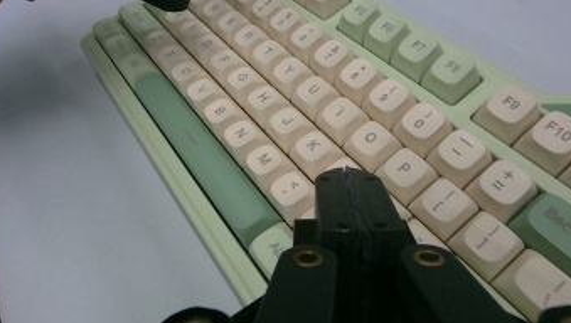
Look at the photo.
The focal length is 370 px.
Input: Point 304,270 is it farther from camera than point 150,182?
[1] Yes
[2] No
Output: [2]
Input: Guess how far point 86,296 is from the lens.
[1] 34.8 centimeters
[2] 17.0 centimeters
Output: [2]
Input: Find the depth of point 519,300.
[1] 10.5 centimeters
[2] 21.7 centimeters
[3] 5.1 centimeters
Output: [1]
